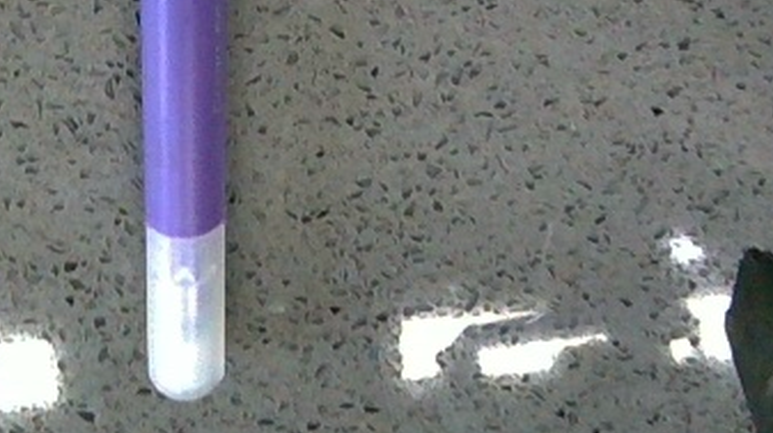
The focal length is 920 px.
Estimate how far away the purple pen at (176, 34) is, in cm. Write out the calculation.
Physical span ≈ 1.4 cm
Endpoints: (143, 34), (225, 34)
Span in pixels = 225 - 143 = 82 px
Depth = focal length * physical span / span in pixels = 920 * 1.4 / 82 = 15.7 cm
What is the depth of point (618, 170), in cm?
18.1
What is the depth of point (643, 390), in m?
0.194
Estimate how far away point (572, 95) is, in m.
0.177
